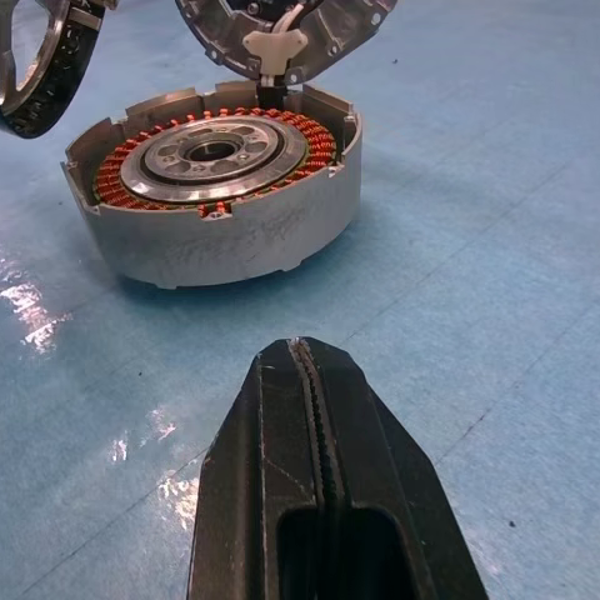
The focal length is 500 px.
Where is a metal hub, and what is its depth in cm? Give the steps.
Position in the image: (221, 156)
Opposite edges: (121, 171), (307, 146)
Size in the image = sqrt((307 - 121)^2 + (171 - 146)^2) = 188 px
True size: about 6.5 cm
Depth = focal length * true size / size in the image = 500 * 6.5 / 188 = 17.3 cm
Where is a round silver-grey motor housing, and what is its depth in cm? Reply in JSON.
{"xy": [183, 246], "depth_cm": 15.0}
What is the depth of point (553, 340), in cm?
14.0
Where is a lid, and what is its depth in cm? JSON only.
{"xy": [260, 38], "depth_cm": 18.3}
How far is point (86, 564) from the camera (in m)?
0.113
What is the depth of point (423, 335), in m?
0.149
